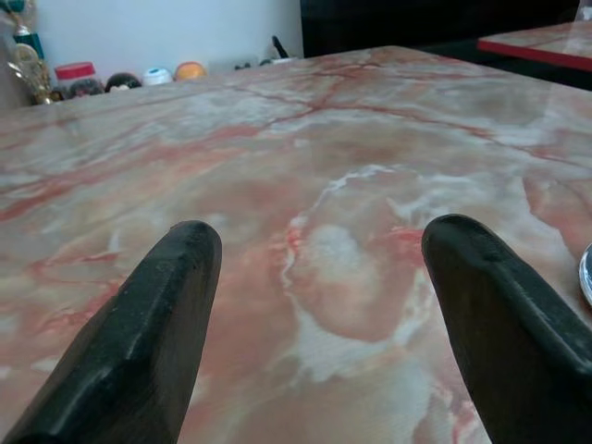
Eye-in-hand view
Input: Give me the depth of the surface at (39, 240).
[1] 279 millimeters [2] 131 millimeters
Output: [1] 279 millimeters
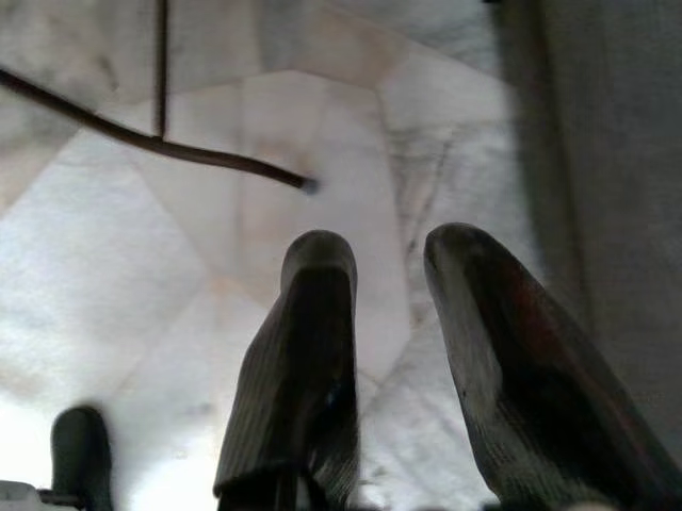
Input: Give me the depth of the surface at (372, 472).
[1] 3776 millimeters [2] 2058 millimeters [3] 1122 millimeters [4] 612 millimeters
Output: [4] 612 millimeters
